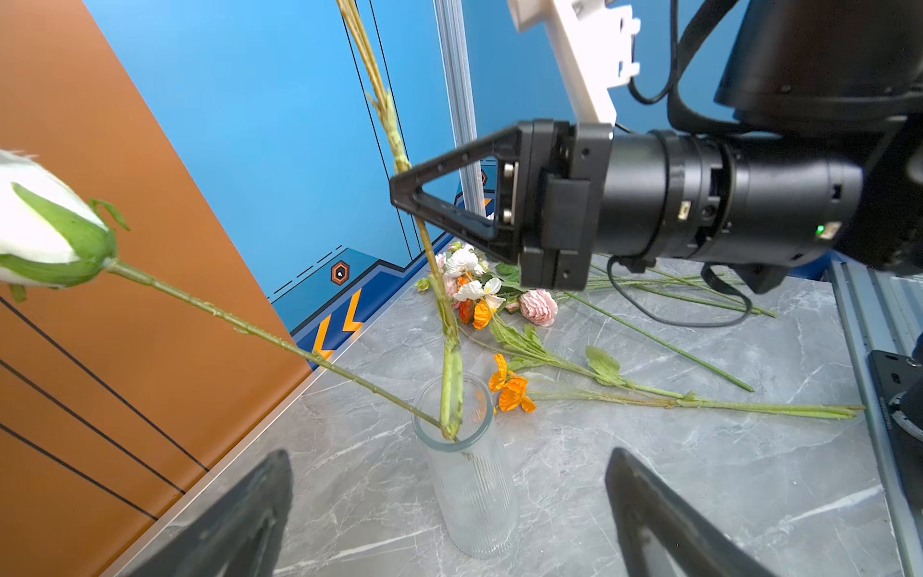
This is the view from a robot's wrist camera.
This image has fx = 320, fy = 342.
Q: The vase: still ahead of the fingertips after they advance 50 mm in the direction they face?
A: yes
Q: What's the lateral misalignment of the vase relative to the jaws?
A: The left/right displacement of the vase relative to the tool tip is 17 mm right.
